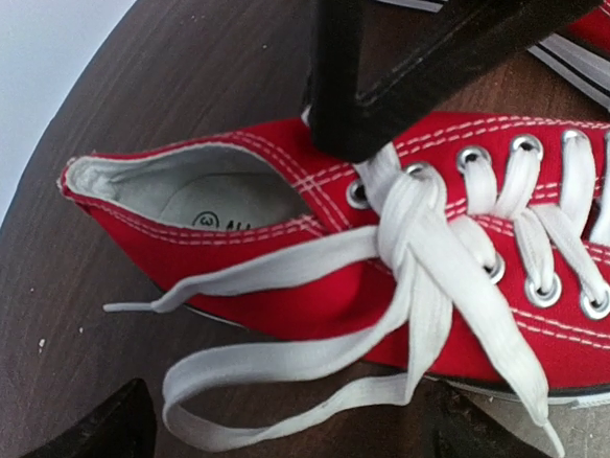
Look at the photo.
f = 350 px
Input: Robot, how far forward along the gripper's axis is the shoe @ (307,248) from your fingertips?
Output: 10 mm
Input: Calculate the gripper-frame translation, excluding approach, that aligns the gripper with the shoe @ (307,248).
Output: 4 mm to the right; 47 mm up
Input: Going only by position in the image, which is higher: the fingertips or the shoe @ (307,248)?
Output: the shoe @ (307,248)
